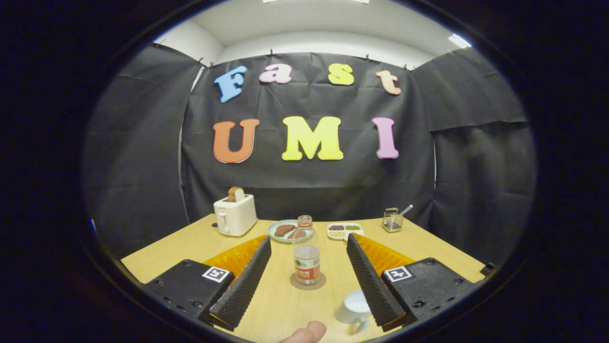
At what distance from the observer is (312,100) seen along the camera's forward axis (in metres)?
0.88

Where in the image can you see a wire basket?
(393, 220)

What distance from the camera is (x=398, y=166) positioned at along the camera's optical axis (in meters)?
0.88

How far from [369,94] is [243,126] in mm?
879

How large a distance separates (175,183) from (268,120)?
766 mm

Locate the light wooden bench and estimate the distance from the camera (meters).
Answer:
(428, 242), 0.445 meters

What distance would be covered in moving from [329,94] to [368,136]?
404mm

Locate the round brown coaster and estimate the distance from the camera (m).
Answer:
(321, 281), 0.316 m

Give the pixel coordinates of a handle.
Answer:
(363, 327)

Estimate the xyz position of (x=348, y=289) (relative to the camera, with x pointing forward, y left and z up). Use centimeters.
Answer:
(27.9, -9.8, -31.6)

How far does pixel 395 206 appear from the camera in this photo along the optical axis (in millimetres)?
881

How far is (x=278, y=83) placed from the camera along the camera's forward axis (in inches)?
33.65

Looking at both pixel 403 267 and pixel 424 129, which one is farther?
pixel 424 129

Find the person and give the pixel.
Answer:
[307,333]

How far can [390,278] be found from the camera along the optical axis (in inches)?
2.32

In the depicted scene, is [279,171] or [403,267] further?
[279,171]

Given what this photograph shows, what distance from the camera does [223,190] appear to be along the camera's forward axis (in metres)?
0.82

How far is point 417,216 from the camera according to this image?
0.88 m

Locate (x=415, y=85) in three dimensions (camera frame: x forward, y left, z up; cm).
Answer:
(87.3, -94.0, 92.9)

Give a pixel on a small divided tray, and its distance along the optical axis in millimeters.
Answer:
(344, 230), 625 millimeters

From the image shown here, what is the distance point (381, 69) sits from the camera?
2.904ft

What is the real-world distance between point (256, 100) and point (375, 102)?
0.80 meters

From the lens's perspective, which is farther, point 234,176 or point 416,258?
point 234,176
